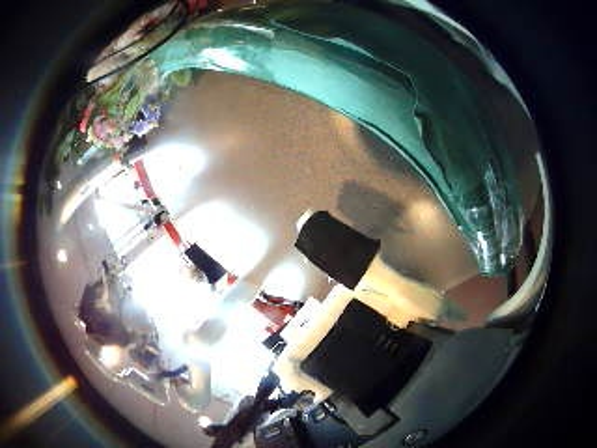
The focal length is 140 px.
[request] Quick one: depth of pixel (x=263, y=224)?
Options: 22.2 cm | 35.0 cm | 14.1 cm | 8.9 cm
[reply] 14.1 cm
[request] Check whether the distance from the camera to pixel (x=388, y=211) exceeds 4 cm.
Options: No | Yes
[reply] Yes
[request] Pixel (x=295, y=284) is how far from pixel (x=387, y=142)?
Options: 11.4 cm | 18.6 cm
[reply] 18.6 cm
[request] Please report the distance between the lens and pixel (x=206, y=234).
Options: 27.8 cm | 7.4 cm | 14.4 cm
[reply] 27.8 cm
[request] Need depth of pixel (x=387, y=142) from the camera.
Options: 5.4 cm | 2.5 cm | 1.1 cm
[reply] 5.4 cm
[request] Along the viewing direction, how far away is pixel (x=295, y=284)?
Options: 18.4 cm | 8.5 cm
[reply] 18.4 cm
